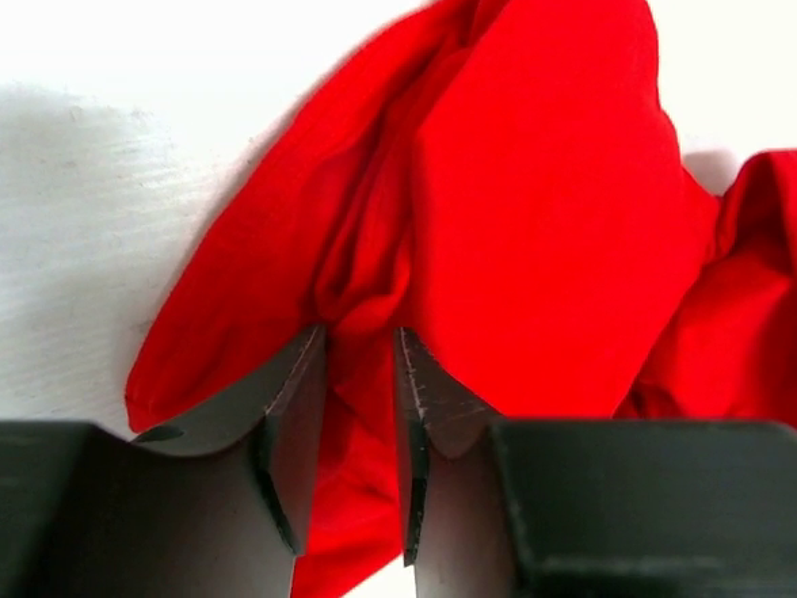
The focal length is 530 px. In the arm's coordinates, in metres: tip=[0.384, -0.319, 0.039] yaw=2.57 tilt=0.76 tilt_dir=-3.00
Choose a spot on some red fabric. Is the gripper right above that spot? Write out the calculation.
Red fabric: at (483, 190)
Spot straight below the gripper: (349, 330)
Offset right in the image ≈ 0.041 m
Offset up in the image ≈ 0.037 m
Image right, in the arm's axes = (cos(yaw), sin(yaw)) = (cos(2.57), sin(2.57)) = (-0.841, 0.541)
Image up, in the arm's axes = (-sin(yaw), cos(yaw)) = (-0.541, -0.841)
Move = offset right * image right + offset up * image up = 0.041 * (-0.841, 0.541) + 0.037 * (-0.541, -0.841) = (-0.054, -0.009) m
Target = tip + move = (0.384, -0.319) + (-0.054, -0.009) = (0.330, -0.328) m
Length of the move = sqrt((-0.054)^2 + (-0.009)^2) = 0.055 m
Lined up (within 0.02 m)? 0.055 >= 0.02, so no
